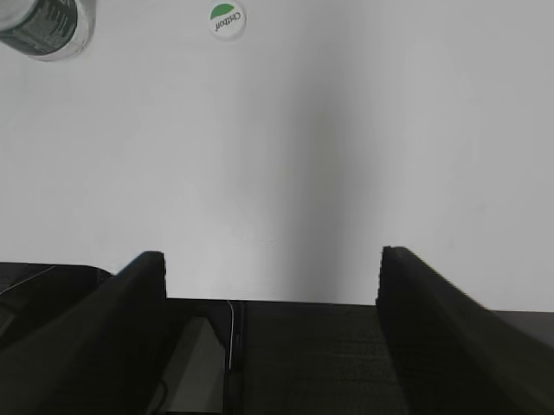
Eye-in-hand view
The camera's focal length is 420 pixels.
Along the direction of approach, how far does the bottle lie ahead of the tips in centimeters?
19.9
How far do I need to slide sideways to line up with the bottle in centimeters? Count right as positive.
-14.4
